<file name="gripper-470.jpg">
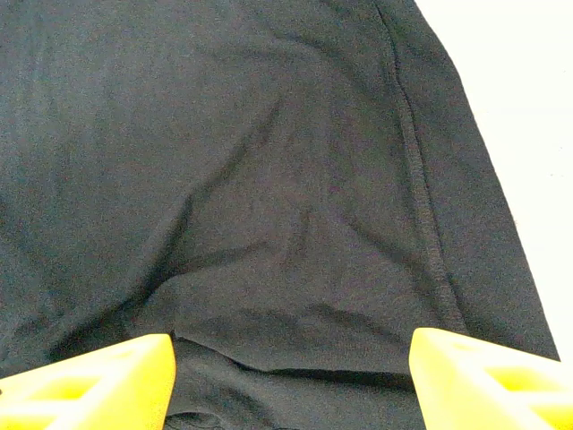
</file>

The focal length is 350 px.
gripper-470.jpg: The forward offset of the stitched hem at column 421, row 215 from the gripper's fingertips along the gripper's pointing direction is 0.112m.
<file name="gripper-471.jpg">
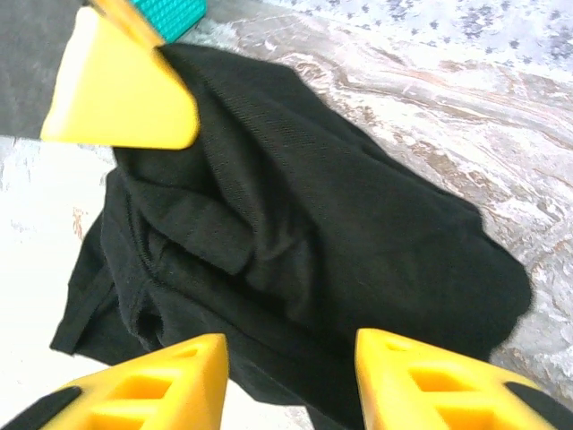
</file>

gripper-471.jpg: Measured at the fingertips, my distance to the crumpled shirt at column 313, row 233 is 0.041m.
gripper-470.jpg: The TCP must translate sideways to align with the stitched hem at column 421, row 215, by 0.076m right.
